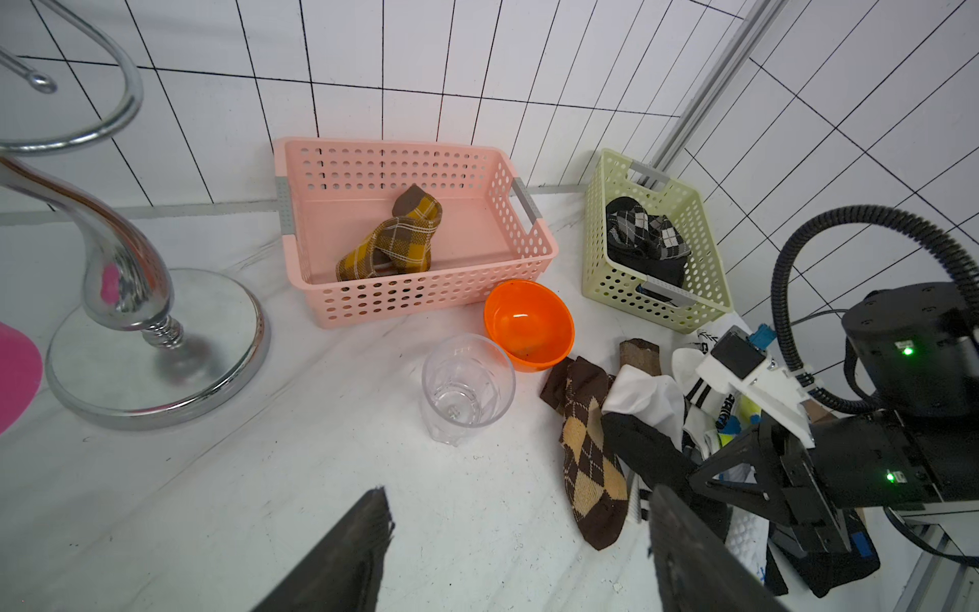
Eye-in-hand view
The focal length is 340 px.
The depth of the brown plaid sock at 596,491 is 36 cm.
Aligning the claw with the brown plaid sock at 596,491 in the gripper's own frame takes 9 cm right and 23 cm down.
